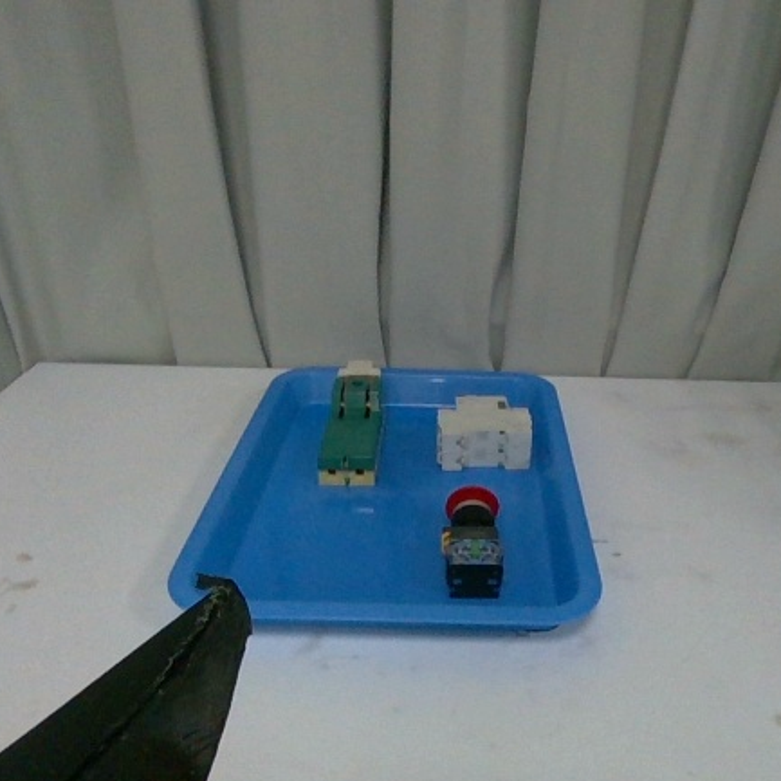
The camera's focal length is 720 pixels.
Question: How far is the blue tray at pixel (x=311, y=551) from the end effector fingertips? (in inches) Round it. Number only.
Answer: 16

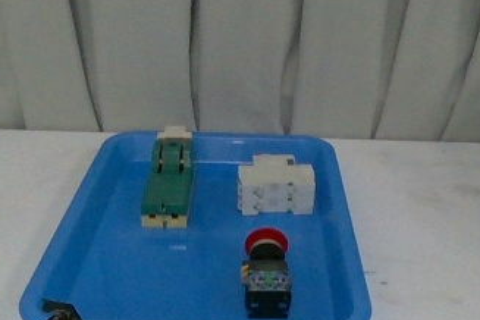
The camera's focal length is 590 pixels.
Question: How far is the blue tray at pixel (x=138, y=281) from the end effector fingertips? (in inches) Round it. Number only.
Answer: 16

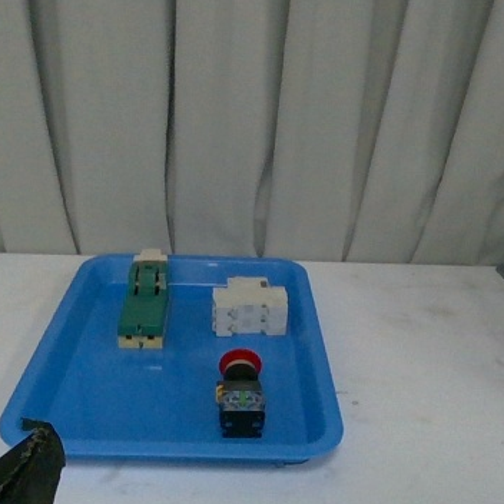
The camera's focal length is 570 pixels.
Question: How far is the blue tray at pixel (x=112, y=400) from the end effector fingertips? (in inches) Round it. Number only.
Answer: 16

